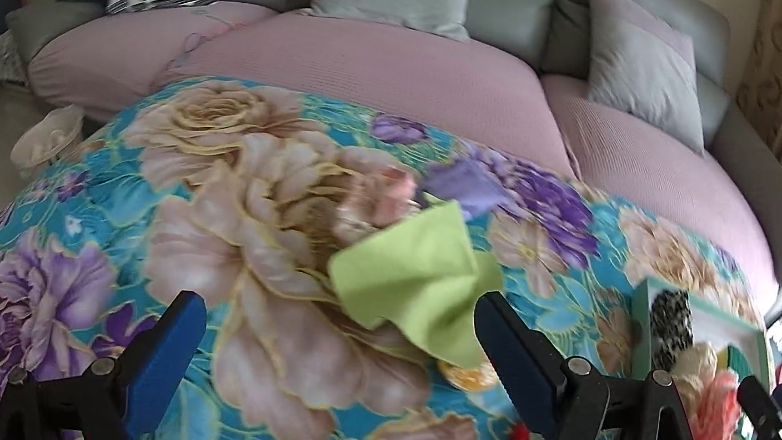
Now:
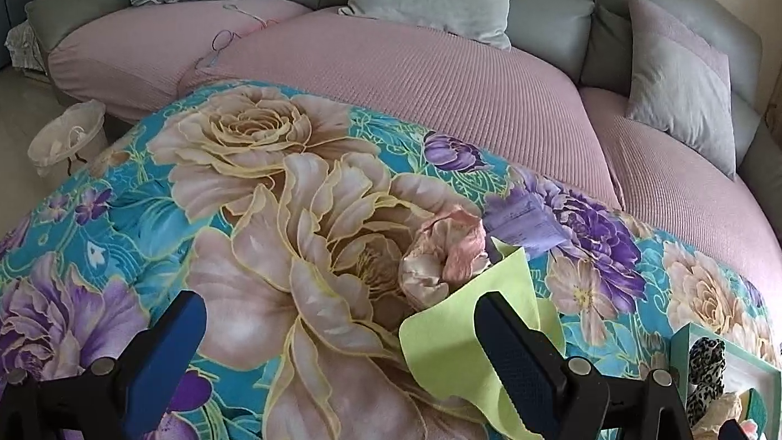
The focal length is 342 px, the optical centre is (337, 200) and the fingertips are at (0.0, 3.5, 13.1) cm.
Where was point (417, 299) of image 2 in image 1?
[347, 241]
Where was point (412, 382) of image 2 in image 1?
[351, 323]
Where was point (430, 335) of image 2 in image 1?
[362, 274]
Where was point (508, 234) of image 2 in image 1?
[447, 194]
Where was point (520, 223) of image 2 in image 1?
[458, 184]
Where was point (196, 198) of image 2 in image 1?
[161, 172]
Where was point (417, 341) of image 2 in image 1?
[348, 277]
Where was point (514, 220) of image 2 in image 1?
[453, 182]
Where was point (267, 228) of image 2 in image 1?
[222, 194]
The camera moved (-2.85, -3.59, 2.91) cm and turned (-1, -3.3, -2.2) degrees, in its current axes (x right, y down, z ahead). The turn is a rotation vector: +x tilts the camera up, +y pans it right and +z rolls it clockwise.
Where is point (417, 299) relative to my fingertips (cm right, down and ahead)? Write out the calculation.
In image 1: (347, 241)
Lens distortion: too large to triangulate
Depth by eye ≈ 19.3 cm
Right of the camera ≈ 4.7 cm
Down from the camera ≈ 5.9 cm
From the fingertips = (right, down, depth) - fingertips = (4.7, 5.9, 19.3) - (0.0, 3.5, 13.1) = (4.7, 2.4, 6.2) cm
Would the fingertips close on that exact spot? no
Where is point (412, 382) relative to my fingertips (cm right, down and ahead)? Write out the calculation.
In image 1: (351, 323)
Lens distortion: too large to triangulate
Depth by eye ≈ 19.3 cm
Right of the camera ≈ 4.8 cm
Down from the camera ≈ 11.6 cm
From the fingertips = (right, down, depth) - fingertips = (4.8, 11.6, 19.3) - (0.0, 3.5, 13.1) = (4.8, 8.1, 6.2) cm
Would the fingertips close on that exact spot? no
